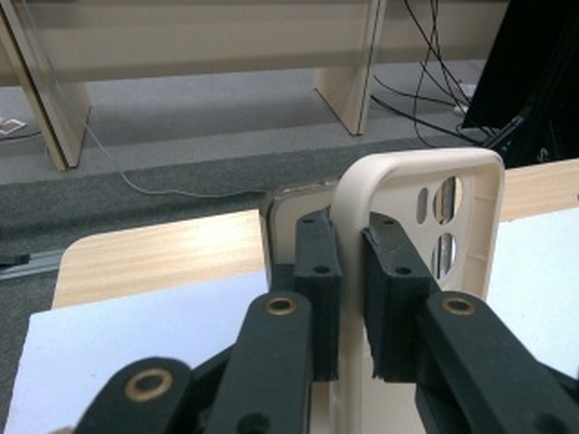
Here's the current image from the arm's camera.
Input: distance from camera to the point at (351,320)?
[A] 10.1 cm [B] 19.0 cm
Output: A
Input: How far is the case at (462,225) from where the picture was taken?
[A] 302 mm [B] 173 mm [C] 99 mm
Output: B
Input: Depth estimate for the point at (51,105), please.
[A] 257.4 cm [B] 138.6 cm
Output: B
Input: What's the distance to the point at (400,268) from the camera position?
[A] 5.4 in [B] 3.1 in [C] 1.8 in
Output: B
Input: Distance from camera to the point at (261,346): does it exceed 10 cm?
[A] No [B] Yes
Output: A
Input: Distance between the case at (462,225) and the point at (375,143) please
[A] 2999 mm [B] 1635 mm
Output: B
